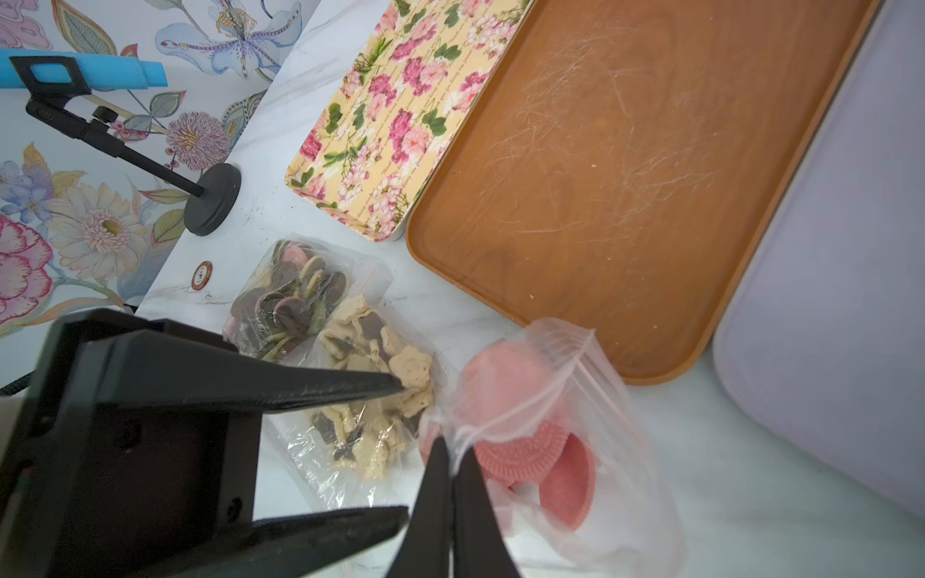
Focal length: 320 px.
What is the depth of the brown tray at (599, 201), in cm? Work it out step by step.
Real span ≈ 23.2 cm
Edges: (502, 63), (777, 203)
Span in pixels = sqrt((777 - 502)^2 + (203 - 63)^2) = 309 px
Distance from the camera = focal length * real span / span in pixels = 320 * 23.2 / 309 = 24.0 cm
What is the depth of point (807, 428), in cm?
14.6
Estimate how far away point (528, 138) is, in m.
0.267
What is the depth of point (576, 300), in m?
0.210
